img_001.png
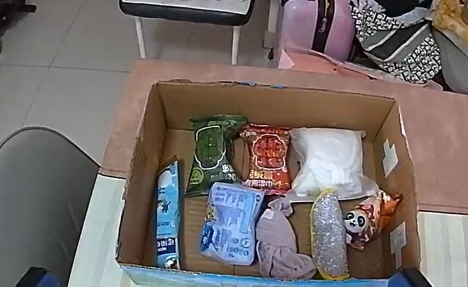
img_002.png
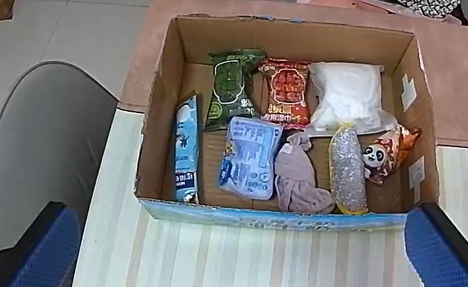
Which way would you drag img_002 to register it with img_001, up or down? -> down
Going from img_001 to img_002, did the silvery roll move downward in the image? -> no
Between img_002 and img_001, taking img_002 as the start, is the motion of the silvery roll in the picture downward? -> yes
